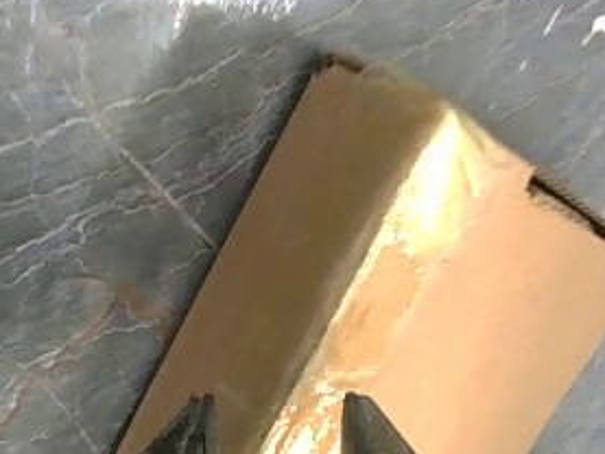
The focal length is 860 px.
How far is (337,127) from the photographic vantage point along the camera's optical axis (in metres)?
0.16

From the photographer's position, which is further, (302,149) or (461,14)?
(461,14)

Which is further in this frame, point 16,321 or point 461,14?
point 461,14

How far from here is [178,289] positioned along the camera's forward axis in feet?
0.56

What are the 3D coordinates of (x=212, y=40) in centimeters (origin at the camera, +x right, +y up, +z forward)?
(-1.6, 3.2, 15.2)

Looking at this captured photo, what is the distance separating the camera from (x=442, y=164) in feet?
0.49

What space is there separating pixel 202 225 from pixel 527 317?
87 mm

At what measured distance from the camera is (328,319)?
0.15m

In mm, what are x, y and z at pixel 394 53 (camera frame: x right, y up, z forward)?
(19, 36, 185)

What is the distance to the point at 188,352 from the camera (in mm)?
170

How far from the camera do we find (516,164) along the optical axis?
0.17m

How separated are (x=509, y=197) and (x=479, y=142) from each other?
0.02 meters

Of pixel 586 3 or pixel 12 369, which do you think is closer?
pixel 12 369

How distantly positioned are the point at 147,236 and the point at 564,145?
0.453 feet

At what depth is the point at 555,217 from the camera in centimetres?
19.3

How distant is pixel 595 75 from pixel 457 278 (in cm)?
9.9

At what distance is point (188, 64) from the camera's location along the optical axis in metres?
0.15
